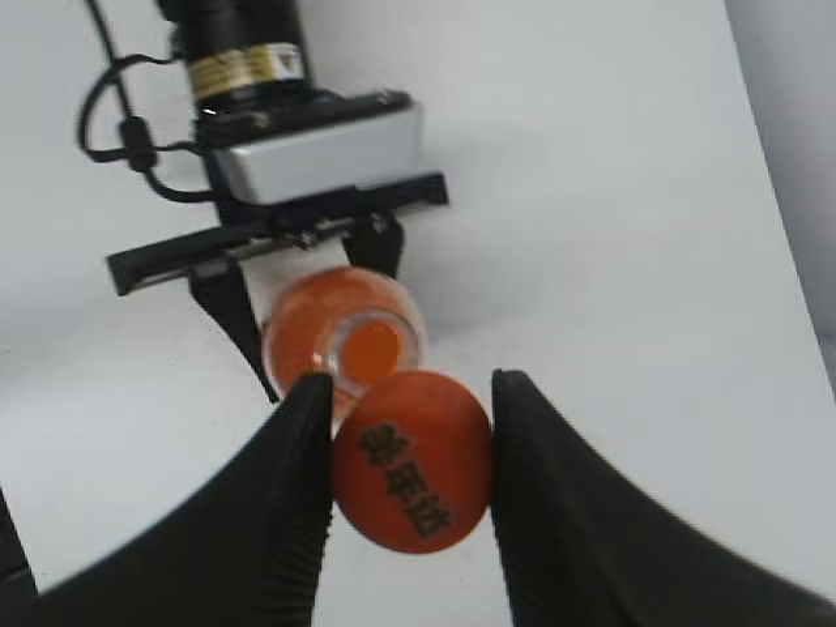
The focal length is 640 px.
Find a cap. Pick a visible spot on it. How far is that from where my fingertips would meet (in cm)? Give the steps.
Where the fingertips would meet: at (414, 424), depth ≈ 12.1 cm
Cap: at (412, 460), depth ≈ 10.3 cm
Forward = object depth − fingertip depth = 10.3 − 12.1 = -1.8 cm
Right of the fingertips ≈ 0.0 cm
Down from the fingertips ≈ 0.2 cm
Straight-line distance = √(forward² + right² + down²) = √((-1.8)² + 0.0² + 0.2²) = 1.8 cm
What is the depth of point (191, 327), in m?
0.389
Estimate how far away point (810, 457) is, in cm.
48.1
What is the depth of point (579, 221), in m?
0.451
